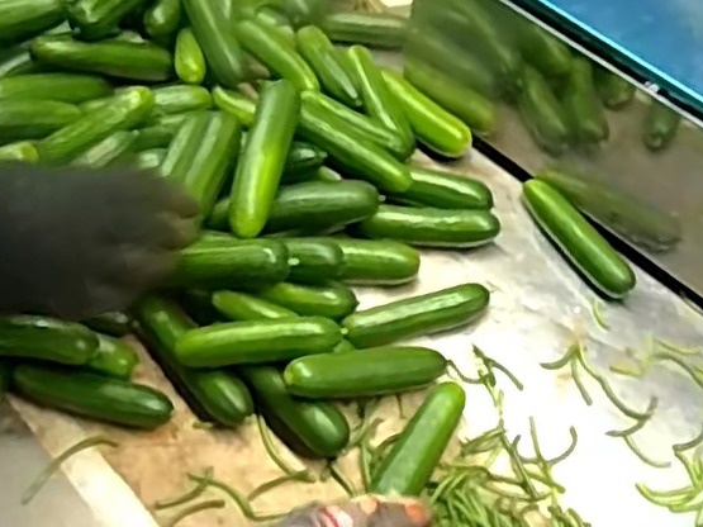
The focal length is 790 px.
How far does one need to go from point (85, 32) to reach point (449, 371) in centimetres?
39.8

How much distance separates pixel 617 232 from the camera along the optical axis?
0.615m

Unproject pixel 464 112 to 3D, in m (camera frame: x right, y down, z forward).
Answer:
(0.097, -0.130, 0.677)

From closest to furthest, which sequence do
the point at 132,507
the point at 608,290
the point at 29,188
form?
the point at 29,188, the point at 132,507, the point at 608,290

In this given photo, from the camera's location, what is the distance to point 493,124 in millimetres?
674

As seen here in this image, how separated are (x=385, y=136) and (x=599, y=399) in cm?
25.8

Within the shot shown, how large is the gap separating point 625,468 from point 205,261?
311 millimetres

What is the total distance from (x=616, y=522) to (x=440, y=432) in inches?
5.01

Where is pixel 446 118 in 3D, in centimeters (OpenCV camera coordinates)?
(8.0, -12.2, 66.5)

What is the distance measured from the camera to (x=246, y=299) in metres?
0.547

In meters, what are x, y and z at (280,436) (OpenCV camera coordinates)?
(-0.047, 0.114, 0.530)

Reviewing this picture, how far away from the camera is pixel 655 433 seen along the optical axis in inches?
21.21

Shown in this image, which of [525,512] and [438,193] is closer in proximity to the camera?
[525,512]

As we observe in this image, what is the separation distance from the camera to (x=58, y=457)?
0.520m

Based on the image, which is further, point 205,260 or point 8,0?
point 8,0

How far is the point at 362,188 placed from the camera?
593 millimetres

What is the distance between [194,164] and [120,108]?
0.326ft

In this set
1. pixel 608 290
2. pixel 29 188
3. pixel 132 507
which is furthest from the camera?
pixel 608 290

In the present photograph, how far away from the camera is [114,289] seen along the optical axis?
0.465m

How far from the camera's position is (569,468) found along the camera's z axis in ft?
1.716

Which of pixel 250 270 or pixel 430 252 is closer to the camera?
pixel 250 270

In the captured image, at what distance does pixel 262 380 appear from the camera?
52.3 cm

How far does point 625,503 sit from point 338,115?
35.7cm
